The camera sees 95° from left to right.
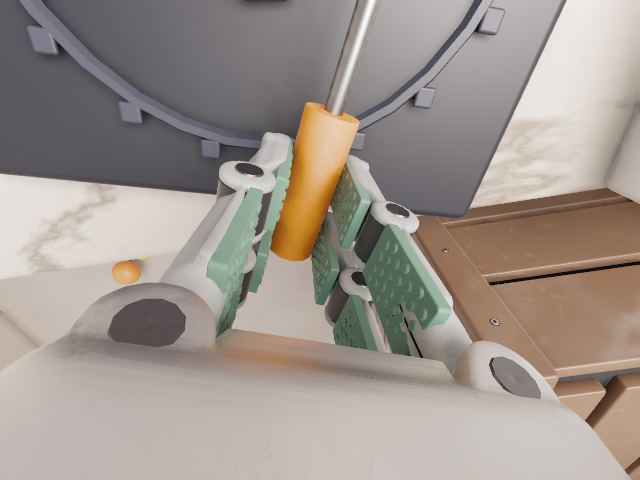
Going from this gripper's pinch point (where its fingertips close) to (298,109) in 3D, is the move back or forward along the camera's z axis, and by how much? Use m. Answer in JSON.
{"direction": "forward", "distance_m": 0.025}

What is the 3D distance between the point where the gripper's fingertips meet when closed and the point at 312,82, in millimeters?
70

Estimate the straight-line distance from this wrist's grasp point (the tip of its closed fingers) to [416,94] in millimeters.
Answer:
86

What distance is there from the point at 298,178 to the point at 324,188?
0.01m

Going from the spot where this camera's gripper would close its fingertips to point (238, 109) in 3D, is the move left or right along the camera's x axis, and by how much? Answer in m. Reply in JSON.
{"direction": "left", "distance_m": 0.035}

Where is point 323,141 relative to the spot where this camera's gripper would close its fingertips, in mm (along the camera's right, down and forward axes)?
(9, -24, -21)

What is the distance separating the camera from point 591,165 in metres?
0.20

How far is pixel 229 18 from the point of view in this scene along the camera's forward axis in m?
0.13

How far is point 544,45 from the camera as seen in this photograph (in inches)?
5.69

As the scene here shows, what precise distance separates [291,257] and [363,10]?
0.312ft

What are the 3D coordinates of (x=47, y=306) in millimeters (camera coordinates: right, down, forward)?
(-1155, 282, 1248)

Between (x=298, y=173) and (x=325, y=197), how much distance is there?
15 millimetres

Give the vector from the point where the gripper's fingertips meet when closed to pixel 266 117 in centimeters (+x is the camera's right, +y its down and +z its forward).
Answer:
(-2.1, -5.3, 2.7)

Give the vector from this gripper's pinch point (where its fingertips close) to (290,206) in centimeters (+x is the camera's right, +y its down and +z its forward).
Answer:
(-0.5, -0.3, -0.5)

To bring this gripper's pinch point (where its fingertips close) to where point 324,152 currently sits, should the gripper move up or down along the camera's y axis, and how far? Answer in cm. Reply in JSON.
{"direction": "up", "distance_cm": 2.1}

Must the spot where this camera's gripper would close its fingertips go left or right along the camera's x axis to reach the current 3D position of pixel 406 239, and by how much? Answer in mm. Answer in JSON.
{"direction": "right", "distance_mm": 31}

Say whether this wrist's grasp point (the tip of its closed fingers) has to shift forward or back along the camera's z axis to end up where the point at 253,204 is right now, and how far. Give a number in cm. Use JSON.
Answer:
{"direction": "back", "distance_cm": 5.8}

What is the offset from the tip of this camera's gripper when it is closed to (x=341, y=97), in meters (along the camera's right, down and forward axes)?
(0.015, -0.040, -0.022)

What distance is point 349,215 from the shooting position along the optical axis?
0.331ft

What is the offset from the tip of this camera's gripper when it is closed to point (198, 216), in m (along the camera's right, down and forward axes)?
(-0.075, -0.004, 0.072)
